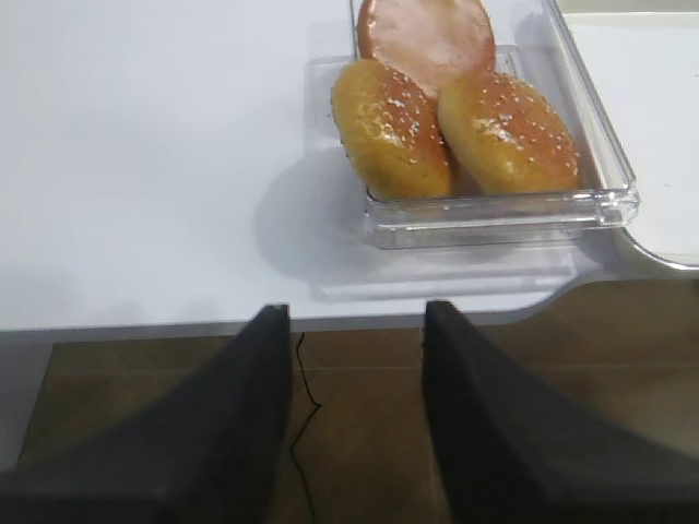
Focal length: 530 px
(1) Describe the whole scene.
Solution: A clear plastic container sits on a glossy white surface, holding two golden seeded buns and a round, flat pinkish-brown item. Part of another white object is visible to the right. Below the surface's edge is a brown floor with a dark cable, and two blurry dark gripper fingers reach in from the bottom.
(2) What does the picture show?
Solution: A clear container holding two seeded buns and a round pinkish-brown item sits on a white surface, with dark gripper fingers in the foreground.
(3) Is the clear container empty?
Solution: No, it has bread-like items in it.
(4) Point x=172, y=225 vs the bun box at x=492, y=209, which is nearer the lens?
Solution: bun box at x=492, y=209
(5) How much distance lies between the bun box at x=492, y=209 and point x=296, y=75, point to point? [centimetres]
Solution: 19.7
